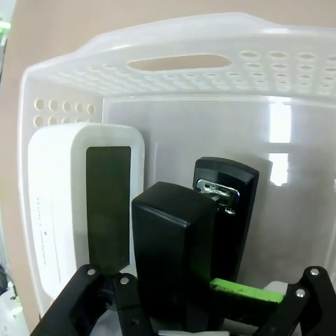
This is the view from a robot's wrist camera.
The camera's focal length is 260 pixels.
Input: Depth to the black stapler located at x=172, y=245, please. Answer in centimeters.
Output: 8.8
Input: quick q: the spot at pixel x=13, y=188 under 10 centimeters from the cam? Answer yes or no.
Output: no
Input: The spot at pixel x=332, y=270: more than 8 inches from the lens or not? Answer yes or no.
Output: no
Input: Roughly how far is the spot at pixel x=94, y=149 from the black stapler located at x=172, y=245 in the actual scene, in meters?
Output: 0.083
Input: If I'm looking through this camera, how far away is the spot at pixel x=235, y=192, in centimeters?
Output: 11.2
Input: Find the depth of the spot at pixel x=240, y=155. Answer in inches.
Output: 6.1
